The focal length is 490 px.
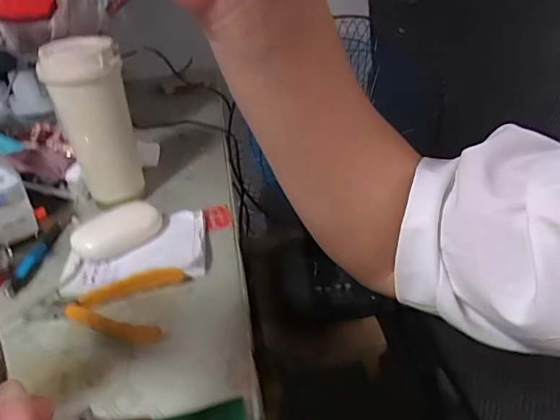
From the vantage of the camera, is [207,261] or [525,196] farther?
[207,261]

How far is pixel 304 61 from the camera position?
0.23m

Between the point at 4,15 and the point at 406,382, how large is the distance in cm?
80.4

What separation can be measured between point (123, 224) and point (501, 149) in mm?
382

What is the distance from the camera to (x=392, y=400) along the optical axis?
0.86 meters

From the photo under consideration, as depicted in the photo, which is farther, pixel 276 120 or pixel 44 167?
pixel 44 167

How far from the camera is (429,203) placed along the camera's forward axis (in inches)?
11.24

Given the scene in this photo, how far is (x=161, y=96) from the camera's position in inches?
37.72

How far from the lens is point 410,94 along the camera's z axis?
4.897 ft

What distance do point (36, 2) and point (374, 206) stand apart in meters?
0.49

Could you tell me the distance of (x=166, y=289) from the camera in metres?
0.46

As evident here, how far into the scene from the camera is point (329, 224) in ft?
0.98

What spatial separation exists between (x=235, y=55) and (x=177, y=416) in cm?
25.8

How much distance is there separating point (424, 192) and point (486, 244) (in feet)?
0.15

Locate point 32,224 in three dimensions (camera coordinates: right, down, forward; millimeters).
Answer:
(-277, 17, 550)

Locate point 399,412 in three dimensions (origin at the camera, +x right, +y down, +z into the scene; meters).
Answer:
(0.208, 0.352, 0.857)

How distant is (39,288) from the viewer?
0.49 m

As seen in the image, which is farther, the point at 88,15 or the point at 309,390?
the point at 309,390

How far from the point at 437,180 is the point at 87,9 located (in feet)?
1.64

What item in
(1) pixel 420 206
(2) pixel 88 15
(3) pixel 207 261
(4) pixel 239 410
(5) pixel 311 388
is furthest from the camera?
(5) pixel 311 388

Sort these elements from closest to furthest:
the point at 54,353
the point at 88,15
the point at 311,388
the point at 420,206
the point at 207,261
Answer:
the point at 420,206 < the point at 54,353 < the point at 207,261 < the point at 88,15 < the point at 311,388

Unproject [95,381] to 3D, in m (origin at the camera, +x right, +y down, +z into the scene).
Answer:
(-0.144, 0.134, 0.385)

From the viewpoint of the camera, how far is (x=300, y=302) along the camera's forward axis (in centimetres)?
92.1
